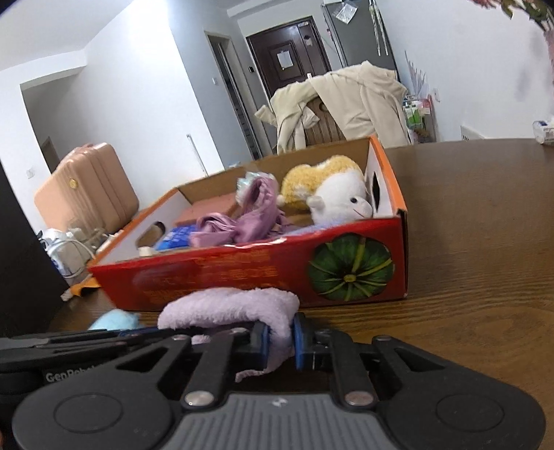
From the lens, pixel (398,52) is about 1.95 m away.
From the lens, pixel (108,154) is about 0.58 m away.
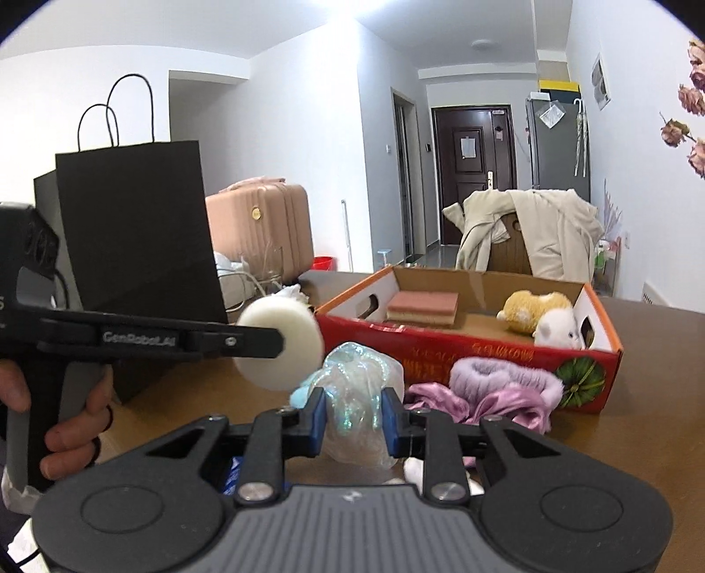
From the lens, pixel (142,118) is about 1.95 m away.
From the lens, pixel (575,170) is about 2.16 m away.
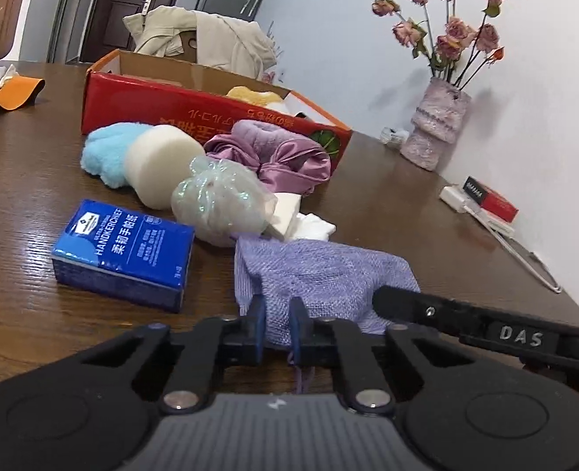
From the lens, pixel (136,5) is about 3.27 m away.
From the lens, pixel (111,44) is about 3.44 m away.
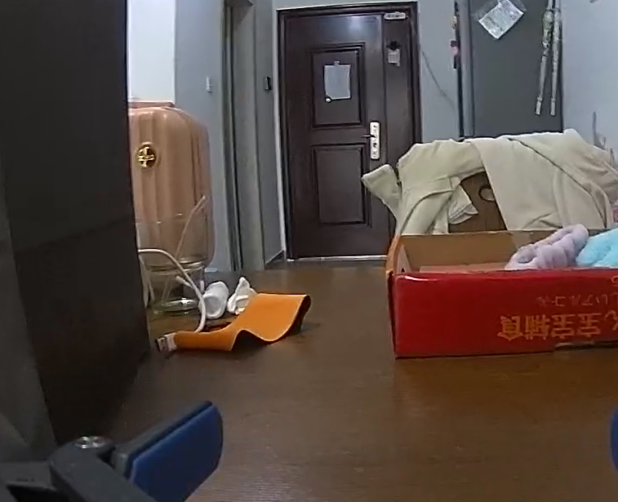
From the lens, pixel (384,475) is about 0.31 m away.
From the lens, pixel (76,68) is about 0.41 m away.
